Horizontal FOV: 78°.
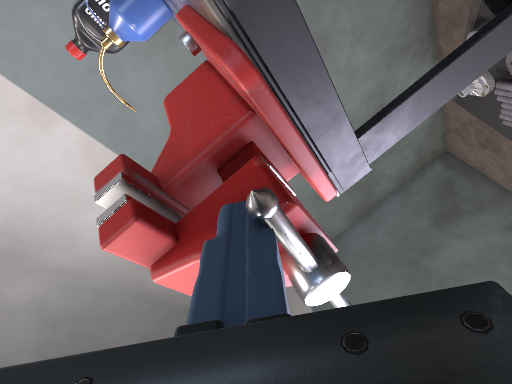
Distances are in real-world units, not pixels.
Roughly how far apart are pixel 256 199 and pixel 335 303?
0.124 m

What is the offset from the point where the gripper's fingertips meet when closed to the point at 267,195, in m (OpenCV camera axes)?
(0.010, -0.012, -0.038)

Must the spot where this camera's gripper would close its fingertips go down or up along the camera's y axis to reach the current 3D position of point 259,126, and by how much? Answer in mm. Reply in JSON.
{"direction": "up", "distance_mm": 58}

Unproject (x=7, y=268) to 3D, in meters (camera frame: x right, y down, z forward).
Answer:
(-0.933, 0.287, 1.188)

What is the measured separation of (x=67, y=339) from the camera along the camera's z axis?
159.0 cm

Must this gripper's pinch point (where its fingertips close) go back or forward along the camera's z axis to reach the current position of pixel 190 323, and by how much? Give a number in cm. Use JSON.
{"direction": "back", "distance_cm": 6.8}

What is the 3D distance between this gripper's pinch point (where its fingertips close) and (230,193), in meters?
0.035

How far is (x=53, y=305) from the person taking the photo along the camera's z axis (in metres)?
1.404

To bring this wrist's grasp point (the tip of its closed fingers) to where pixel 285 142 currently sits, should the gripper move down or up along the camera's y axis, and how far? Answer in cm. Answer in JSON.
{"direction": "up", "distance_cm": 4.6}

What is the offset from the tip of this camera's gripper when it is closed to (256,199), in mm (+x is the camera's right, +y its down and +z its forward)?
(6, -10, -39)

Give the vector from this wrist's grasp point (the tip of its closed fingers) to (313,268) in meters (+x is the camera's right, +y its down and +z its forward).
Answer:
(0.034, 0.025, 0.007)

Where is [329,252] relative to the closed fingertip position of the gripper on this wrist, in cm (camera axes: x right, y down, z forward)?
(4.5, 1.9, 1.7)

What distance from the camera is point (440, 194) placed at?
1.848 metres

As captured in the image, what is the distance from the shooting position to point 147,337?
1881mm

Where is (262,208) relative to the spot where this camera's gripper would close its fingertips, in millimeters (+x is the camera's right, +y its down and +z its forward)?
(8, -7, -38)

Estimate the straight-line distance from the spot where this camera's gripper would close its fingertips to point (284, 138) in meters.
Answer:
0.079

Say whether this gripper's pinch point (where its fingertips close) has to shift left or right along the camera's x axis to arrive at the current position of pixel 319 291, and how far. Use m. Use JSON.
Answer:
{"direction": "right", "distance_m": 0.038}

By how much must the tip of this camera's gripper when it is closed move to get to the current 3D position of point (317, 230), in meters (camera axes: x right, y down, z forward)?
(0.041, 0.009, 0.031)
